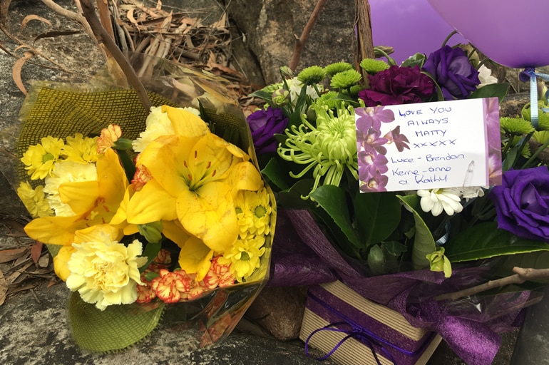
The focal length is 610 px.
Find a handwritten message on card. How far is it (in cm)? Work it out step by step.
Pixel: (429, 145)
Endpoints: (358, 150), (499, 140)
Size in pixels = √((499 − 358)² + (150 − 140)²) = 141 px
Physical size ≈ 14.4 cm
Distance from the camera = focal length × physical size / size in pixels = 610 × 14.4 / 141 = 62.3 cm
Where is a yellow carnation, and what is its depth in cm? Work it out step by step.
Pixel: (105, 268)
Endpoints: (85, 229), (122, 304)
Size in pixels = √((122 − 85)² + (304 − 229)²) = 84 px
Physical size ≈ 8.5 cm
Distance from the camera = focal length × physical size / size in pixels = 610 × 8.5 / 84 = 61.7 cm
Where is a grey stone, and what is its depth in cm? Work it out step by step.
Pixel: (279, 311)
Endpoints: (246, 312), (304, 309)
Size in pixels = √((304 − 246)² + (312 − 309)²) = 58 px
Physical size ≈ 8.6 cm
Distance from the camera = focal length × physical size / size in pixels = 610 × 8.6 / 58 = 90.4 cm
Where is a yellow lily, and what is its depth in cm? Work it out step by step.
Pixel: (194, 187)
Endpoints: (148, 181), (259, 188)
Size in pixels = √((259 − 148)² + (188 − 181)²) = 111 px
Physical size ≈ 11.9 cm
Distance from the camera = focal length × physical size / size in pixels = 610 × 11.9 / 111 = 65.4 cm
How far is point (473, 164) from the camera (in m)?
0.606
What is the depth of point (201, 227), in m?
0.628
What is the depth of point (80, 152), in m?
0.713
